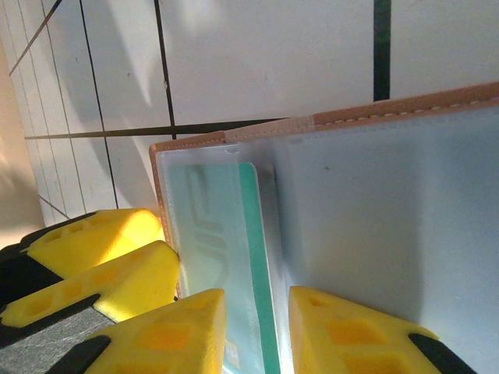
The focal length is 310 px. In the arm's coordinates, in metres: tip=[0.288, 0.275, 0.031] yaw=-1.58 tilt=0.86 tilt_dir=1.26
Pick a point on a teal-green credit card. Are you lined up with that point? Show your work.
Teal-green credit card: pixel (214, 198)
Where the gripper would land if it went straight down: (278, 291)
Gap right in the image ≈ -0.030 m
Gap up in the image ≈ 0.026 m
Image right, in the arm's axes = (cos(yaw), sin(yaw)) = (cos(-1.58), sin(-1.58)) = (-0.009, -1.000)
Image up, in the arm's axes = (-sin(yaw), cos(yaw)) = (1.000, -0.009)
Move = gap right × image right + gap up × image up = -0.030 × (-0.009, -1.000) + 0.026 × (1.000, -0.009) = (0.026, 0.030) m
Target = tip + move = (0.288, 0.275) + (0.026, 0.030) = (0.314, 0.305) m
Distance to move = √(0.026² + 0.030²) = 0.040 m
Lined up (within 0.02 m)? 0.040 ≥ 0.02, so no
